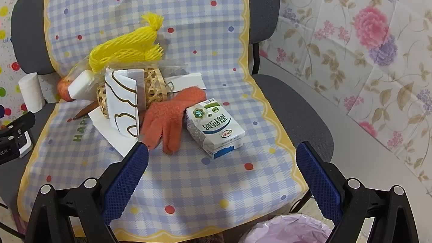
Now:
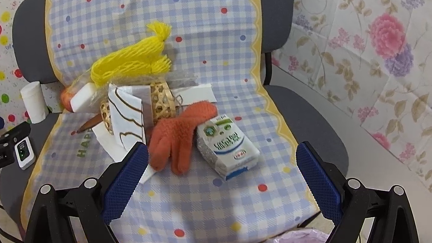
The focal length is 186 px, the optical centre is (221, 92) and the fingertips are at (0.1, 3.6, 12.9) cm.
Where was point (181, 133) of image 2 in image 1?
[172, 115]
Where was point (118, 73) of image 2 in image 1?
[114, 59]
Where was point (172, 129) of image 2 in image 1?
[163, 111]
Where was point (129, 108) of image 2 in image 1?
[124, 89]
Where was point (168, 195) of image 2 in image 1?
[159, 173]
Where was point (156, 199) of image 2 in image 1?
[147, 177]
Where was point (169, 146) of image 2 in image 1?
[160, 127]
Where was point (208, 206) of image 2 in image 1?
[197, 184]
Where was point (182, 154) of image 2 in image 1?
[172, 134]
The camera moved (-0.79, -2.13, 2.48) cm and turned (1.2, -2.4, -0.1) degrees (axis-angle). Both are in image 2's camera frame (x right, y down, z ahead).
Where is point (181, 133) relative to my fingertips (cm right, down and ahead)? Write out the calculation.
Match in image 1: (172, 115)
Lens distortion: too large to triangulate
Depth ~ 30.0 cm
Right of the camera ~ -6.7 cm
Down from the camera ~ 6.9 cm
Offset = (right, down, depth) - fingertips = (-6.7, 6.9, 30.0) - (0.1, 3.6, 12.9) = (-6.8, 3.3, 17.1) cm
Is that point where the fingertips would close? no
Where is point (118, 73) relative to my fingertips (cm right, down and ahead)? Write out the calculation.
Match in image 1: (114, 59)
Lens distortion: too large to triangulate
Depth ~ 26.7 cm
Right of the camera ~ -16.8 cm
Down from the camera ~ -3.0 cm
Offset = (right, down, depth) - fingertips = (-16.8, -3.0, 26.7) - (0.1, 3.6, 12.9) = (-16.9, -6.6, 13.8) cm
Is that point where the fingertips would close? no
